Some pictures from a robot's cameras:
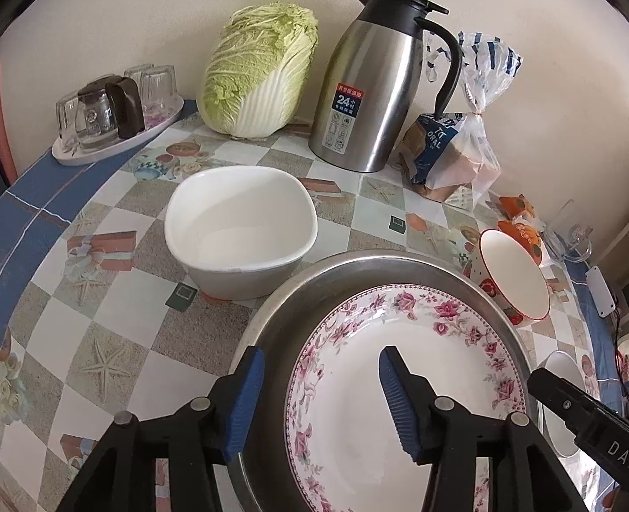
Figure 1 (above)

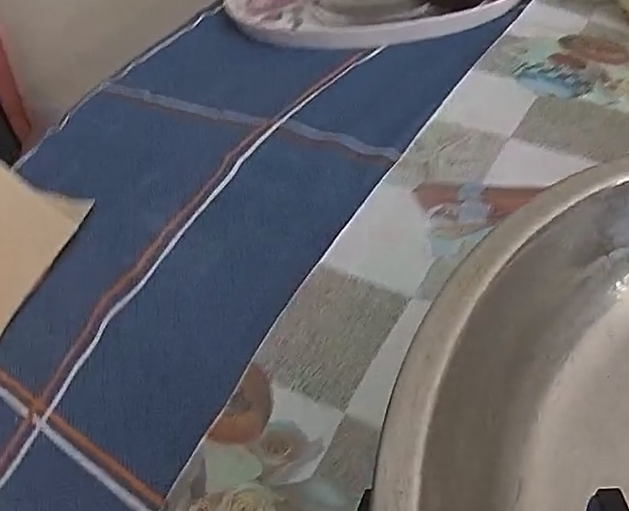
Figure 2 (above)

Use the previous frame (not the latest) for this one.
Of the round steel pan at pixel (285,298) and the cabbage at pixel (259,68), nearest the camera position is the round steel pan.
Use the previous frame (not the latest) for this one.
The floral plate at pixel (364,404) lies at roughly 6 inches from the camera.
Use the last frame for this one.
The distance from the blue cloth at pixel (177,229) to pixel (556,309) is 9 inches.
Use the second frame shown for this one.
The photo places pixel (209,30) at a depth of 20 inches.
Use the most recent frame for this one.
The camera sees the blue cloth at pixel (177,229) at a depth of 13 inches.
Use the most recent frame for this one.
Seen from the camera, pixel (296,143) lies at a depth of 14 inches.
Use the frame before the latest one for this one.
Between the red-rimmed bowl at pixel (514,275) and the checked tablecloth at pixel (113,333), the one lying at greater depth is the red-rimmed bowl.
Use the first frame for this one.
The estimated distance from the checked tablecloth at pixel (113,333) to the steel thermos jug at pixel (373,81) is 14 inches.
